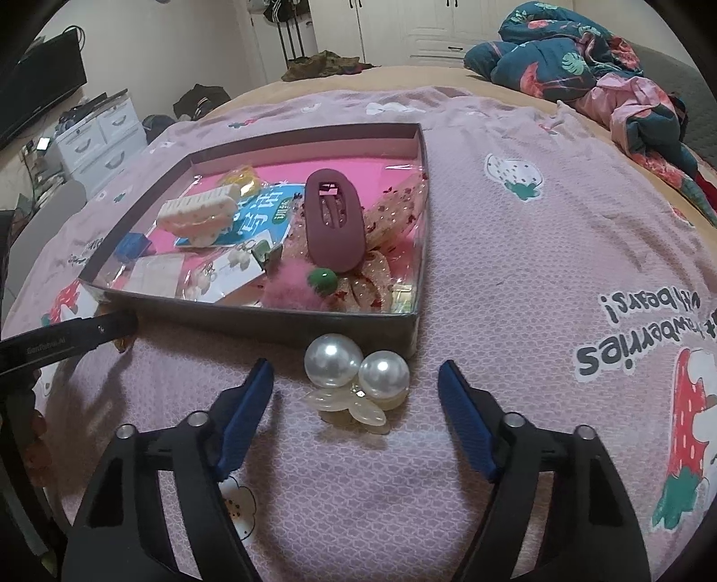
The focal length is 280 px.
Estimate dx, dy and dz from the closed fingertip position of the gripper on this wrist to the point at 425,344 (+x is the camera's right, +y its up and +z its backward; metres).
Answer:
(0.033, 0.012, -0.002)

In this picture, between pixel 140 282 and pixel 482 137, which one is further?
pixel 482 137

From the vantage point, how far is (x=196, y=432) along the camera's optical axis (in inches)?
2.49

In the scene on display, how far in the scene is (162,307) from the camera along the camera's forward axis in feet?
0.437

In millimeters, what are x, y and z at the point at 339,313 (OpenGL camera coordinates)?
(-6, -7, -106)

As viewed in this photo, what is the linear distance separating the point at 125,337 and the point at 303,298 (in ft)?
0.533

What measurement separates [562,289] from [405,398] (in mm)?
115

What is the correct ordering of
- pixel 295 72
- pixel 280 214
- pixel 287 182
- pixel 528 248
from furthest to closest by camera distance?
pixel 295 72
pixel 287 182
pixel 280 214
pixel 528 248

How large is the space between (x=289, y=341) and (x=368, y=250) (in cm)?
6.3

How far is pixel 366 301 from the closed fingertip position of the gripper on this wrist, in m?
0.034

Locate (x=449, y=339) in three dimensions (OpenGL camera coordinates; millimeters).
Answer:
(47, -22, -131)

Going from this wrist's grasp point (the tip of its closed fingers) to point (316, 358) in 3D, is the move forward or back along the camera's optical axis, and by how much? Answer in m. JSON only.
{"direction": "back", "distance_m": 0.022}

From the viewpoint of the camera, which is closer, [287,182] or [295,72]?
[287,182]

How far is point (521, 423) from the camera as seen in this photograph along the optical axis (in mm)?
65

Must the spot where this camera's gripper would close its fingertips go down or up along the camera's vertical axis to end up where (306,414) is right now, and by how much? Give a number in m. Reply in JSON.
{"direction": "down", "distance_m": 0.019}

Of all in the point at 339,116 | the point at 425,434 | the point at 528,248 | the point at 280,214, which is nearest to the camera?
the point at 425,434

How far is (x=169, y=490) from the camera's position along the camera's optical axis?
0.288 feet

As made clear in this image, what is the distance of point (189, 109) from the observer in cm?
150.8

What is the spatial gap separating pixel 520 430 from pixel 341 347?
0.073 metres

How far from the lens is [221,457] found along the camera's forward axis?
60mm

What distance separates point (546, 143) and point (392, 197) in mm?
278

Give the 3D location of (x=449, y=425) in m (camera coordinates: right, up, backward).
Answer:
(0.040, -0.056, -0.104)

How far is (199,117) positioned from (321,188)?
2208 mm

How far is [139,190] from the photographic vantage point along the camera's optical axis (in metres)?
0.329

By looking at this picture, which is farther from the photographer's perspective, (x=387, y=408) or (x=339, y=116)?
(x=339, y=116)

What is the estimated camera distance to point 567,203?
17.4 cm

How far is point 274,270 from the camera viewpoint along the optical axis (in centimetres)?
12.8
